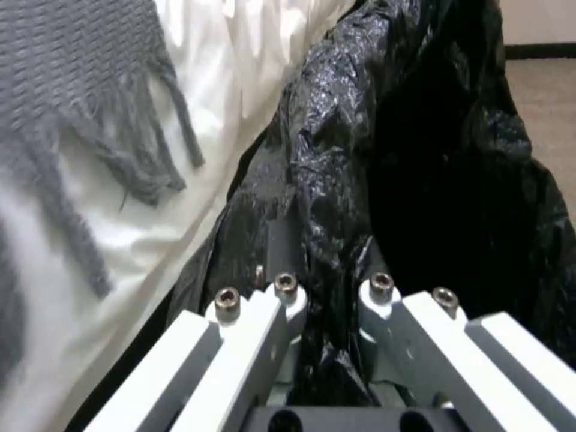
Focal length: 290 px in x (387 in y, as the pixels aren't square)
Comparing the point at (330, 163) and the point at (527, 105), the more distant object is the point at (527, 105).
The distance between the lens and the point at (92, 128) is 21.6 centimetres.
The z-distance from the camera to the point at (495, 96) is 17.7 centimetres.
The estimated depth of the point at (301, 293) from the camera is 8.6 centimetres.
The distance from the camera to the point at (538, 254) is 20.0 centimetres.
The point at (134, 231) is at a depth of 24.9 centimetres.
